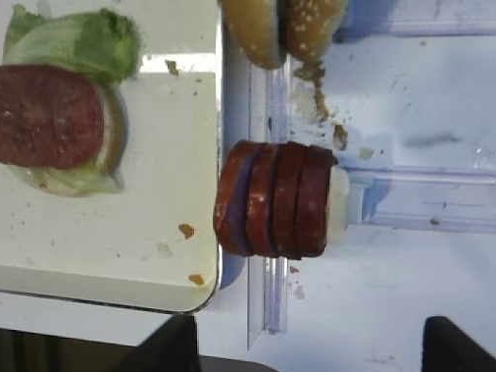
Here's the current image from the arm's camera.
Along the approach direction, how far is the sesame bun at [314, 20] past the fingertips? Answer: about 0.115 m
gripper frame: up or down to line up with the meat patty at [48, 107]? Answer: up
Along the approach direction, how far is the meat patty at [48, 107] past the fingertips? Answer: about 0.193 m
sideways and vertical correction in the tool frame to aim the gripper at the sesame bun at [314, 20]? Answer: right 0.002 m, up 0.078 m
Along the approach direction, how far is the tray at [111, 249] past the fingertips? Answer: about 0.197 m
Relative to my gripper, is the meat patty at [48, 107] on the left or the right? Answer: left
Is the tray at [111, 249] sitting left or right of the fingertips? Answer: left
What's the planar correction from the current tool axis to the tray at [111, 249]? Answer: left 0.134 m, down 0.064 m
